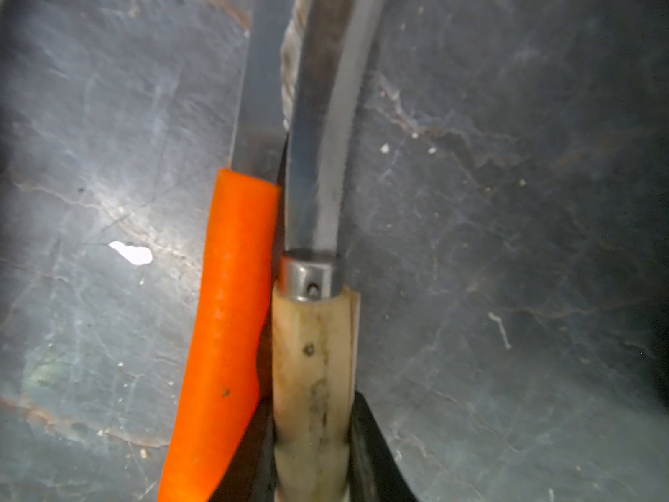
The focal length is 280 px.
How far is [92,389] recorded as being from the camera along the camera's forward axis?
8.5cm

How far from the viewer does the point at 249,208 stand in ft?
0.219

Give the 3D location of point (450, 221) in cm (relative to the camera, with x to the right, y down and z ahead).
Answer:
(3.3, -0.8, 8.5)

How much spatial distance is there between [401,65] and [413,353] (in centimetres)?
7.9

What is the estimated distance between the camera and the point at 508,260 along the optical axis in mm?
90

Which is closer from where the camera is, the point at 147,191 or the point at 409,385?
the point at 147,191

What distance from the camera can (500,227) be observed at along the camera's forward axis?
87 mm

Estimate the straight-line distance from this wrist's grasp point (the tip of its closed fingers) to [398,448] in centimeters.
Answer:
3.8

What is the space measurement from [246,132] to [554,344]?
11.6 cm

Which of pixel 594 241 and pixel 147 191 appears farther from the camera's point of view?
pixel 594 241

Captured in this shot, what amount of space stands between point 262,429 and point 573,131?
11.0cm

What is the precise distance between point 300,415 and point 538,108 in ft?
0.316

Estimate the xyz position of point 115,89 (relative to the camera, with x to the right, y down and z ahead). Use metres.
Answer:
(-0.054, -0.037, 0.064)

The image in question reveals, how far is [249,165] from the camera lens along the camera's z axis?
7.2 centimetres

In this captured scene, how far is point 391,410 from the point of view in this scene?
0.333 ft

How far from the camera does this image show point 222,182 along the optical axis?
6.6 centimetres

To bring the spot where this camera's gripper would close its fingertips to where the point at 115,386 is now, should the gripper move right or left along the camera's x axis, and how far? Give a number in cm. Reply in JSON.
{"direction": "left", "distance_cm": 6.4}

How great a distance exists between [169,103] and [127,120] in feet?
0.038

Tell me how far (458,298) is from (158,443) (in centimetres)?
11.2

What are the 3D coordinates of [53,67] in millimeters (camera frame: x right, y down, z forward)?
(-67, -41, 61)

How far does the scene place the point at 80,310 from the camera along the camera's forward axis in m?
0.078

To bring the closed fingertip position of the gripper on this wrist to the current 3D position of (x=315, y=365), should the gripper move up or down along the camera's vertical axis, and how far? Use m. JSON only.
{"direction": "up", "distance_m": 0.025}

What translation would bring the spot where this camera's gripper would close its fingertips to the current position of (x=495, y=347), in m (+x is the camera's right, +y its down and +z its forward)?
(0.061, -0.020, 0.004)

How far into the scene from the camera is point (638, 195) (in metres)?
0.089
